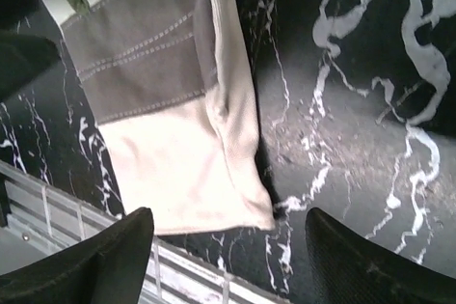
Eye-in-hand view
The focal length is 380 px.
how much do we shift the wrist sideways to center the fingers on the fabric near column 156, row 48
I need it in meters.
About 0.044 m to the left.
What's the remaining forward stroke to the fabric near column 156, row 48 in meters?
The fabric near column 156, row 48 is 0.114 m ahead.
